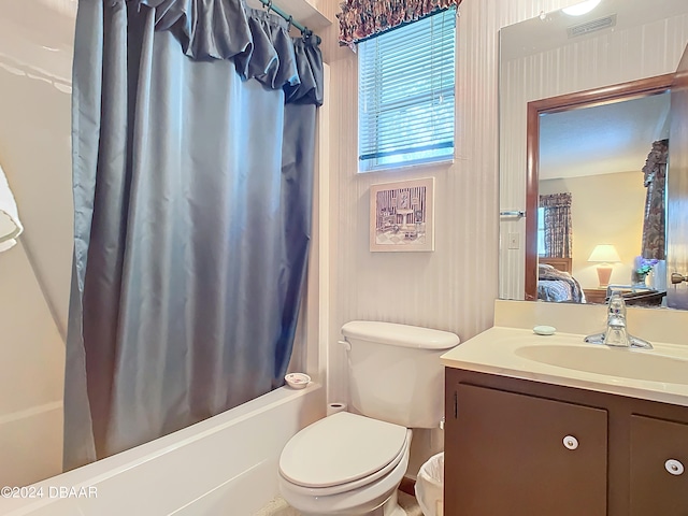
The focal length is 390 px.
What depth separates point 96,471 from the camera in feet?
3.67

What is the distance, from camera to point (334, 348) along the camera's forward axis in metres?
1.89

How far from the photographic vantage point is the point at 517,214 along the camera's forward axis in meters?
1.42

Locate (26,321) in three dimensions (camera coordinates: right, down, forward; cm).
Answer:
(-112, 22, 138)

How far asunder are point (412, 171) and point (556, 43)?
0.66 meters

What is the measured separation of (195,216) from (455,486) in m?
1.20

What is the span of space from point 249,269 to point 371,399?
0.72 m

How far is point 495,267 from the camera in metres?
1.46

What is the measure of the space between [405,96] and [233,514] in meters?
1.78

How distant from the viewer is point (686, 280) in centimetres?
114

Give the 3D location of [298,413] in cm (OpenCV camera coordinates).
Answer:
(-20, 68, 173)

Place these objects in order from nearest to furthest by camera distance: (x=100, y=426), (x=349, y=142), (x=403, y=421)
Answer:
(x=100, y=426)
(x=403, y=421)
(x=349, y=142)

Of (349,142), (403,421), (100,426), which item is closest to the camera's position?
(100,426)

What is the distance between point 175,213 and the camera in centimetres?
138

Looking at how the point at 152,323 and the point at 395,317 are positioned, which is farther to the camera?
the point at 395,317

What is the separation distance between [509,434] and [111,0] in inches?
65.6

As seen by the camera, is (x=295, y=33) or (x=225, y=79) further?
(x=295, y=33)

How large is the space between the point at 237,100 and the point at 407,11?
30.1 inches

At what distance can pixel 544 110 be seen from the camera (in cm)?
139

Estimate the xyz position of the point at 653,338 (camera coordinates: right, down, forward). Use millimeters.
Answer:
(941, 244, 1197)

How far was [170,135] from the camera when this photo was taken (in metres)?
1.33

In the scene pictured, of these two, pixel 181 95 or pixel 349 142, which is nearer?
pixel 181 95

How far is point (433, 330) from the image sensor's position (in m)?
1.53
